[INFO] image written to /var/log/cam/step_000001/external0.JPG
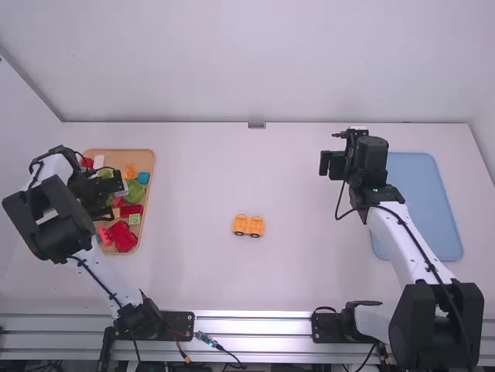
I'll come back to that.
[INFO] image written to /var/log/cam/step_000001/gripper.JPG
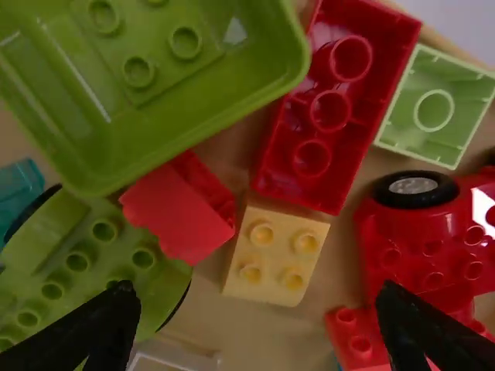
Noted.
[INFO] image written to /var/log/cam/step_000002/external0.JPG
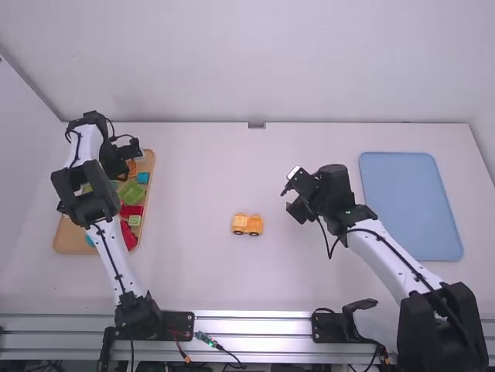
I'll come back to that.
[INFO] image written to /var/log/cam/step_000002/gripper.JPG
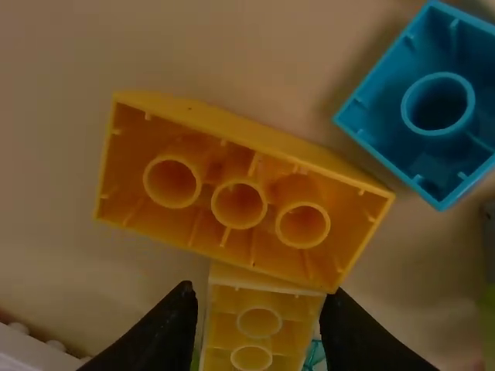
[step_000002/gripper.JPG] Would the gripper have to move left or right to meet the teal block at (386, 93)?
right
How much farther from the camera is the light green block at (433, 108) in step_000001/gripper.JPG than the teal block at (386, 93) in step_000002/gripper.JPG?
28 mm
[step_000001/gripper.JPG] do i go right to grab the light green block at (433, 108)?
yes
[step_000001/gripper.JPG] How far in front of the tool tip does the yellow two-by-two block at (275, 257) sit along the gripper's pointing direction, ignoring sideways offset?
24 mm
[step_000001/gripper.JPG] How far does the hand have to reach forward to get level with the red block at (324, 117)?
28 mm
